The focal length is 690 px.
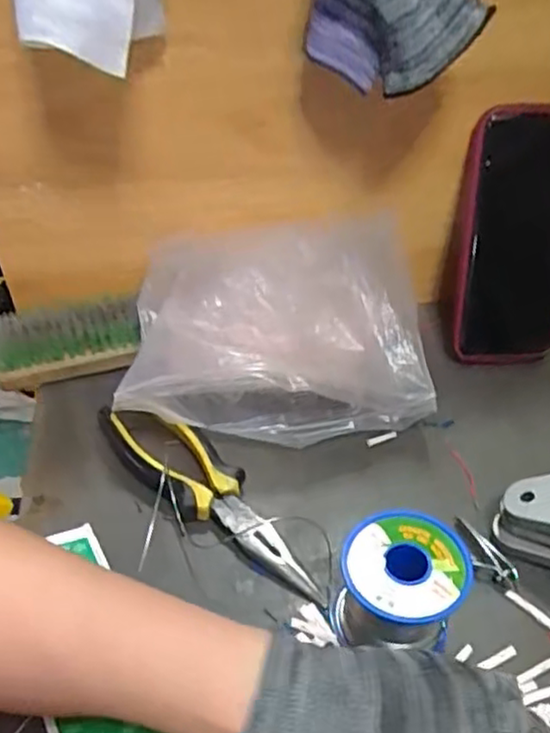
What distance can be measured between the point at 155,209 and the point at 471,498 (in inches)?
11.83

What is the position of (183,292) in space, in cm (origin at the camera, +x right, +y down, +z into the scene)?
(-6.0, -4.4, 47.8)

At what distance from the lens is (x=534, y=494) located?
39.3 centimetres

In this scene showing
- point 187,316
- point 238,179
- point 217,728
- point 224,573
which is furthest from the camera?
point 238,179

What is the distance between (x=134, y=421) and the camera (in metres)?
0.444

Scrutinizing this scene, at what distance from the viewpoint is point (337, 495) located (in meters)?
0.445

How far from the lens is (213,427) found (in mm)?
461

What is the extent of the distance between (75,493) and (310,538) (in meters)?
0.155

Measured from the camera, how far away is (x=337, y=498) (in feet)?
1.454

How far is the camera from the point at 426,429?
0.483 m

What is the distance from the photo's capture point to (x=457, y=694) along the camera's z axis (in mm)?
254

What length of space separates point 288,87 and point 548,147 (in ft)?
0.586

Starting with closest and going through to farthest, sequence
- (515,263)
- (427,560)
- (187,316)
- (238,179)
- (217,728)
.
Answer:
(217,728) < (427,560) < (187,316) < (238,179) < (515,263)

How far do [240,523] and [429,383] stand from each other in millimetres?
166

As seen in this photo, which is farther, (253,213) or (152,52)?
(253,213)

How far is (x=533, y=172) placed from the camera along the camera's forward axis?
505mm

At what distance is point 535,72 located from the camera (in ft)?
1.608

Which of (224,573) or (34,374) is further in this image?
(34,374)

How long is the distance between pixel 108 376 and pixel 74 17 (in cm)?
22.5

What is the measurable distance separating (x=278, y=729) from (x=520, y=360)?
0.375 metres

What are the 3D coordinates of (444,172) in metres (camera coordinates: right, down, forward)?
(0.122, -0.131, 0.521)

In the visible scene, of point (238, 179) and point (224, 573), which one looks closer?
point (224, 573)

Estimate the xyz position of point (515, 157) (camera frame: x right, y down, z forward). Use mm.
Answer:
(163, -135, 495)
